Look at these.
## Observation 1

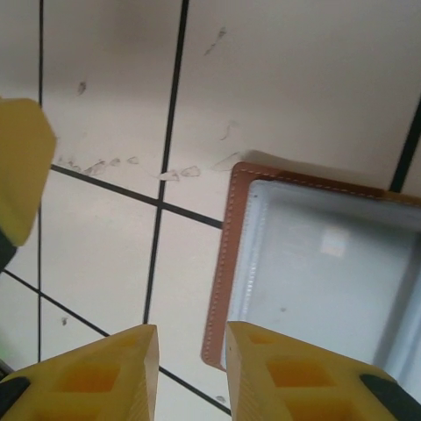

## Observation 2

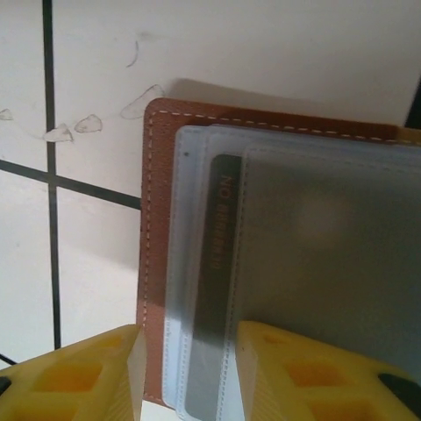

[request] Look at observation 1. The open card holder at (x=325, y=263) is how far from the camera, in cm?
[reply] 13.2 cm.
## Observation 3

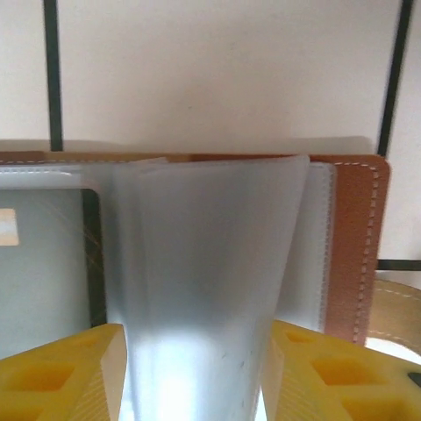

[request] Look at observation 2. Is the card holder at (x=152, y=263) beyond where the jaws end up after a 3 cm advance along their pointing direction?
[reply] Nope.
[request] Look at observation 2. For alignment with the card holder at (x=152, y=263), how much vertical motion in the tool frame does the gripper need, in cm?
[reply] Up 1.3 cm.
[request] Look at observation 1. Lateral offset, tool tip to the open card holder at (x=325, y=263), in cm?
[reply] Right 5.2 cm.
